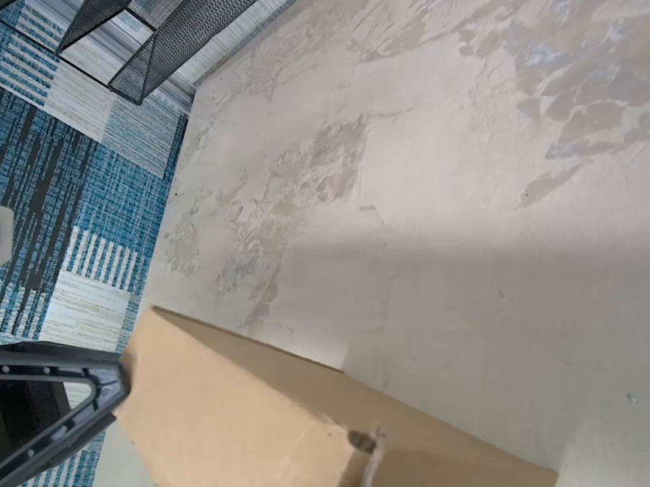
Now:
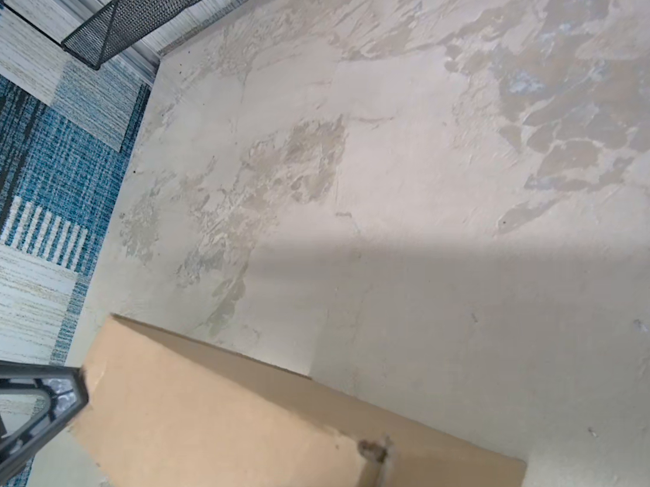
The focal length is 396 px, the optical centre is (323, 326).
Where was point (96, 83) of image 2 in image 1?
[140, 118]
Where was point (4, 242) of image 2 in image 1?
[66, 269]
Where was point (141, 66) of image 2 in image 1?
[179, 98]
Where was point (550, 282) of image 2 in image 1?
[578, 249]
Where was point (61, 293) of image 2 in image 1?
[116, 312]
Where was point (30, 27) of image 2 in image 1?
[82, 75]
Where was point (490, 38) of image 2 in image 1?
[504, 17]
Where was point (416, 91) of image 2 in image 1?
[433, 80]
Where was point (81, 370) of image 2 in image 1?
[125, 361]
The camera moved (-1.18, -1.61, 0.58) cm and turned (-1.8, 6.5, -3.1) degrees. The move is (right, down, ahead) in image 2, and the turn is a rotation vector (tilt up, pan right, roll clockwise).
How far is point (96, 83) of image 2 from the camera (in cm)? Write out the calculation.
Match in image 1: (140, 118)
Lens distortion: small, but non-square pixels can throw off triangulation
Depth ~ 65.5 cm
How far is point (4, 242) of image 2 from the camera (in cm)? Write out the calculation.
Match in image 1: (66, 269)
Lens distortion: small
Corrected for the turn = (66, 269) rotated by (1.8, -6.5, 3.1) degrees = (-1, 234)
Disparity in y = 234 - 242 = -8 px, too small to triangulate
Depth ~ 56.9 cm
